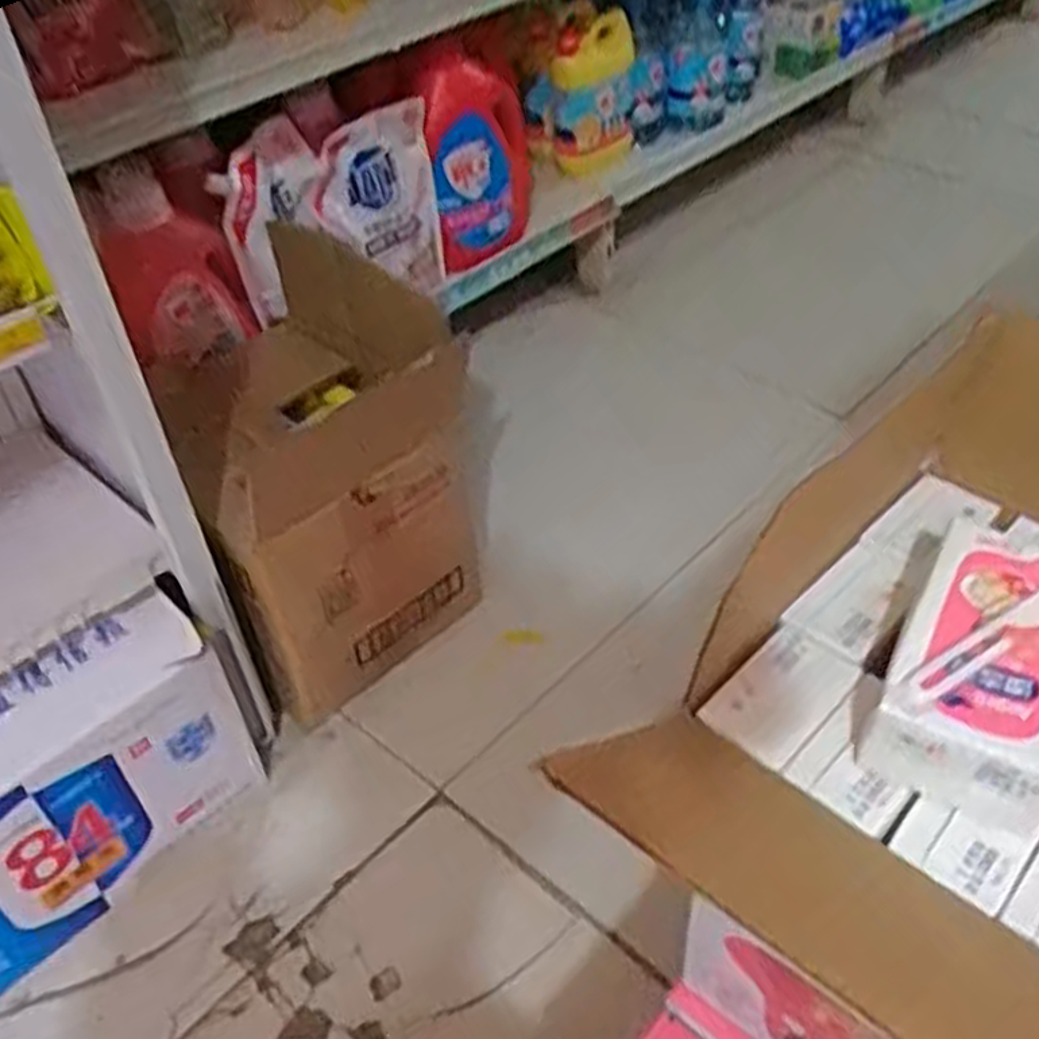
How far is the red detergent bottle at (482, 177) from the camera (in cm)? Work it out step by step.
Endpoints: (454, 52), (488, 262)
Actual span ≈ 29.0 cm
Span in the image = √((488 − 454)² + (262 − 52)²) = 213 px
Focal length ≈ 1030 px
Distance = focal length × actual span / span in the image = 1030 × 29.0 / 213 = 140.2 cm
